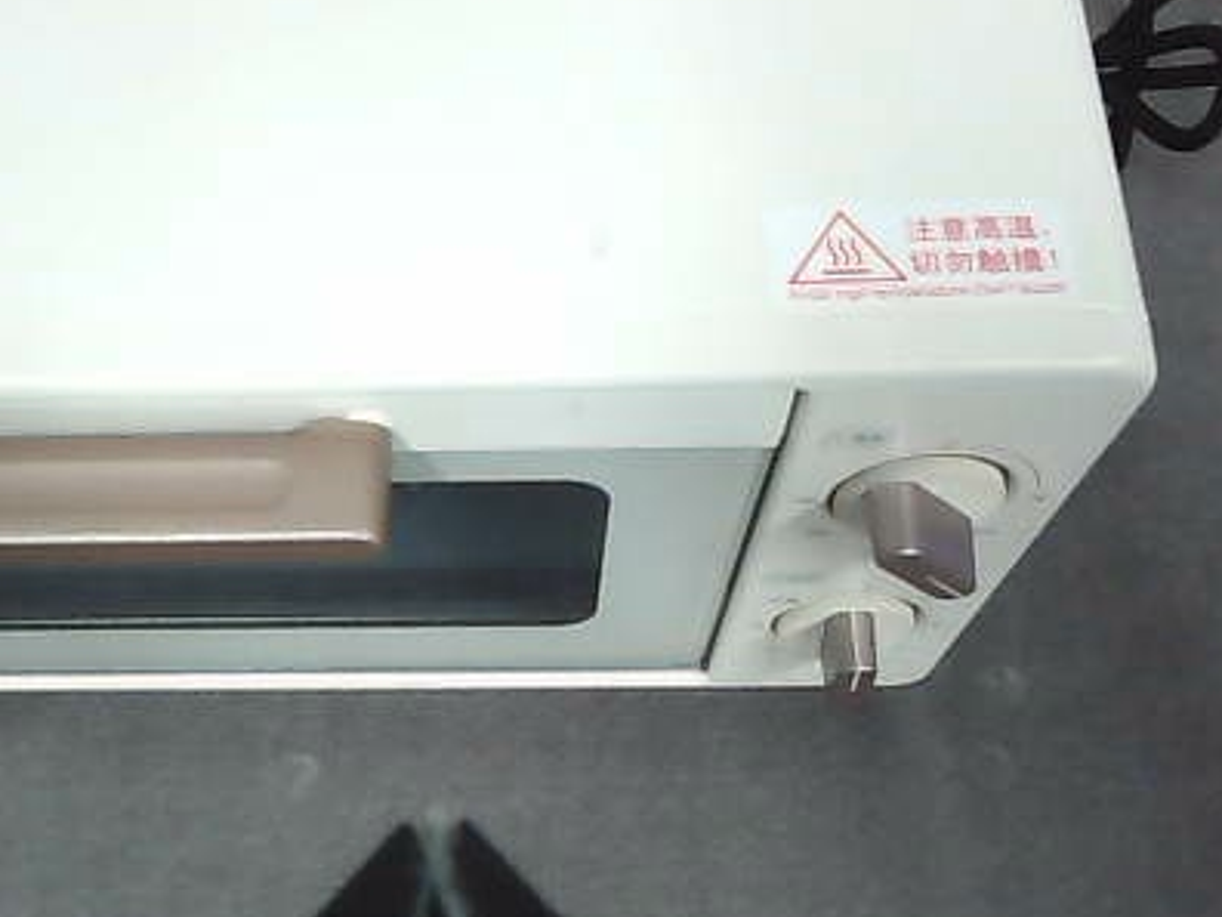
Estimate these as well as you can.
### How far back from the lens is the handle at pixel [180, 498]? Report lengths in mm. Tell me briefly.
Looks like 266 mm.

### Would a 20 mm slot accommodate the knob at pixel [921, 507] widthwise?
no

### What is the Euclidean distance between the knob at pixel [921, 507] and the handle at pixel [180, 498]? Report lengths in mm. Tell me briefly.
About 153 mm, straight-line.

### Let me know the depth of the knob at pixel [921, 507]. Report lengths in mm. Answer in a sentence.
It's roughly 293 mm from the lens.

